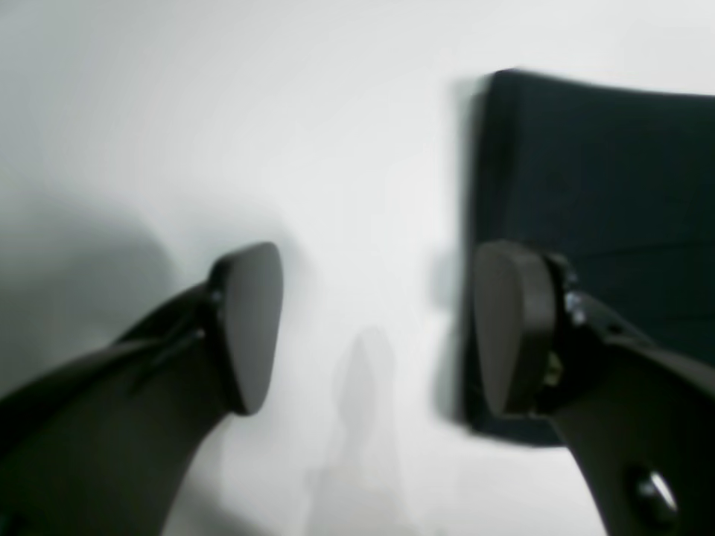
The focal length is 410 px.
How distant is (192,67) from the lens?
0.723 ft

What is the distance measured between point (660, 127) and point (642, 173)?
0.086ft

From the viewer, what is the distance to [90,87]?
22.2 cm

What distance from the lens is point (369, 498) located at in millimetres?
181

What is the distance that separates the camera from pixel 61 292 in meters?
0.207

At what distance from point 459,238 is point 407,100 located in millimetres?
77

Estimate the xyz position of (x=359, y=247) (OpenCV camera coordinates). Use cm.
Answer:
(0.1, -1.0, 20.0)

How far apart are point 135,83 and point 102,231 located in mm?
80

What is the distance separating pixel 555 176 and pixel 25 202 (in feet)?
0.871

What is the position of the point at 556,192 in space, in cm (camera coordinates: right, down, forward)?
(9.7, -3.7, 19.2)

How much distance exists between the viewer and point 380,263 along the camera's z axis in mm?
198

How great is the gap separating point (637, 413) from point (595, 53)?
0.211m

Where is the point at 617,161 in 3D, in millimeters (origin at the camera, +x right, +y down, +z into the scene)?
(128, -53, 192)

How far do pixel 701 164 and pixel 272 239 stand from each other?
8.51 inches

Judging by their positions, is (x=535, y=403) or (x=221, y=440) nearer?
(x=535, y=403)

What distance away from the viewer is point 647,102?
195mm

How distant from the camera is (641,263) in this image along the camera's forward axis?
185 millimetres

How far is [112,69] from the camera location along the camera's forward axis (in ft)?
0.731

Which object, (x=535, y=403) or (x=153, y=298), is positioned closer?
(x=535, y=403)

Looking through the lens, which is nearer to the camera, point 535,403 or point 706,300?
point 535,403

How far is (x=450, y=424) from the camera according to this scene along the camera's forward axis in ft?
0.599
